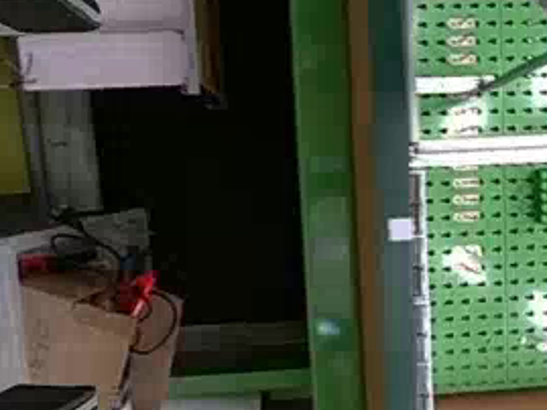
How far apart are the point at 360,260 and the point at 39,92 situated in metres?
1.03

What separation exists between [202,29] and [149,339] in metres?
0.64

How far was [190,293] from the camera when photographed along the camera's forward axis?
51.82 inches

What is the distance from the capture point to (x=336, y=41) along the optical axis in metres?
0.48

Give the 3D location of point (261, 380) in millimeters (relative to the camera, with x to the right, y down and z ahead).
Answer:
(-30, 474, 1186)

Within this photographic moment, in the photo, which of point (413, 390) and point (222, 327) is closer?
point (413, 390)

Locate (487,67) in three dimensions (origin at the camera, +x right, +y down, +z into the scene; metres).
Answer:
(0.604, -0.390, 1.185)

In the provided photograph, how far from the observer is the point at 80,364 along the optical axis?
704mm

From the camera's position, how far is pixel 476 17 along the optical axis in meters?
1.18

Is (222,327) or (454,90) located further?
(222,327)

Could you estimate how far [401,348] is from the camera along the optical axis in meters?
0.36

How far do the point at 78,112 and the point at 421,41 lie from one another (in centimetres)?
94.3

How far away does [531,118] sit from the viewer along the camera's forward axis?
1184 millimetres

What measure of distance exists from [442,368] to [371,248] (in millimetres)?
988

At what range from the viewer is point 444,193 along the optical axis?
1.21 metres

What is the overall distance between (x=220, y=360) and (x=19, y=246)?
0.73 m

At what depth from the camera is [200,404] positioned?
119.7 centimetres

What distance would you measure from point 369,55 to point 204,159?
38.00 inches

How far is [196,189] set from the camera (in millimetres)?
1292

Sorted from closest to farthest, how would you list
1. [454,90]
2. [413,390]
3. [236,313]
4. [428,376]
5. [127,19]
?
[413,390]
[127,19]
[428,376]
[454,90]
[236,313]

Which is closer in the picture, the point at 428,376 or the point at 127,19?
the point at 127,19

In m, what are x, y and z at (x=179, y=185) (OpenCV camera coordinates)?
(-0.263, -0.055, 1.293)

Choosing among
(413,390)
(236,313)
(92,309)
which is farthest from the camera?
(236,313)
